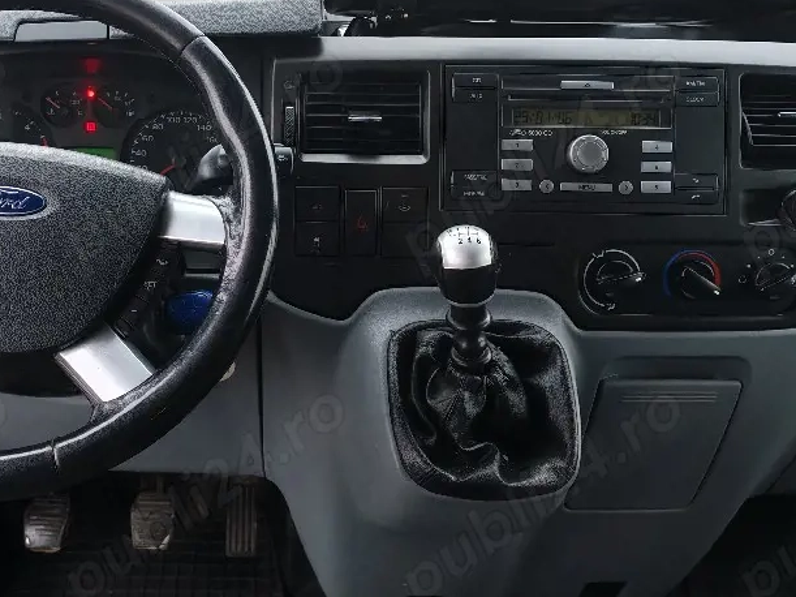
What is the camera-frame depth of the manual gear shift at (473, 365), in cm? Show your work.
Opposite edges: (480, 227), (480, 498)
True span across the line of sight ≈ 19.6 cm
Span in the image = 498 − 227 = 271 px
Focal length ≈ 1020 px
Depth = focal length × true span ÷ span in the image = 1020 × 19.6 ÷ 271 = 73.8 cm
